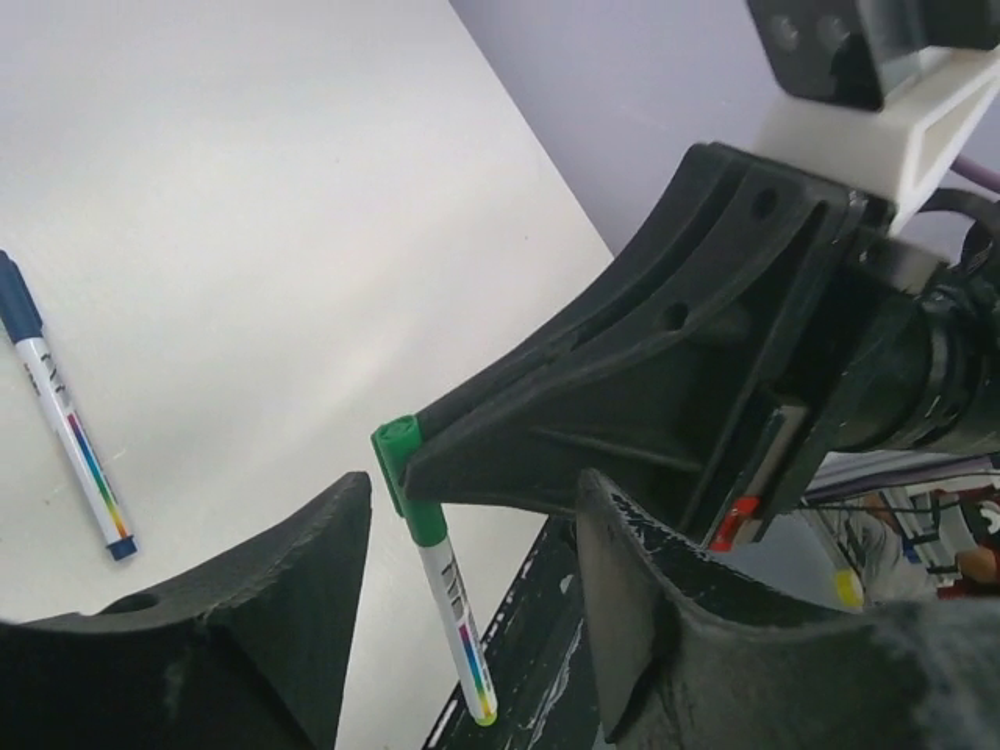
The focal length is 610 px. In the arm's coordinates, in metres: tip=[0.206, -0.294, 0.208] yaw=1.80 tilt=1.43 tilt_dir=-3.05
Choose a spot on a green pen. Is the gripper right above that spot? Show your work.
Green pen: pixel (397, 438)
Spot straight below the gripper: (427, 501)
Offset right in the picture ≈ -0.011 m
Offset up in the picture ≈ 0.014 m
Picture right, in the arm's axes = (cos(yaw), sin(yaw)) = (cos(1.80), sin(1.80)) = (-0.227, 0.974)
Picture up, in the arm's axes = (-sin(yaw), cos(yaw)) = (-0.974, -0.227)
Move = offset right · picture right + offset up · picture up = -0.011 · (-0.227, 0.974) + 0.014 · (-0.974, -0.227) = (-0.011, -0.014) m
Target = tip + move = (0.206, -0.294) + (-0.011, -0.014) = (0.195, -0.308) m
Distance to move = √((-0.011)² + (-0.014)²) = 0.018 m
Lined up (within 0.02 m)? 0.018 < 0.02, so yes
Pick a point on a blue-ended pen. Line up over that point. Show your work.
Blue-ended pen: pixel (19, 313)
Spot straight below the gripper: (427, 501)
Offset right in the picture ≈ -0.097 m
Offset up in the picture ≈ 0.099 m
Picture right, in the arm's axes = (cos(yaw), sin(yaw)) = (cos(1.80), sin(1.80)) = (-0.227, 0.974)
Picture up, in the arm's axes = (-sin(yaw), cos(yaw)) = (-0.974, -0.227)
Move = offset right · picture right + offset up · picture up = -0.097 · (-0.227, 0.974) + 0.099 · (-0.974, -0.227) = (-0.074, -0.117) m
Target = tip + move = (0.206, -0.294) + (-0.074, -0.117) = (0.132, -0.411) m
Distance to move = √((-0.074)² + (-0.117)²) = 0.138 m
Lined up before the move (within 0.02 m)? 0.138 ≥ 0.02, so no
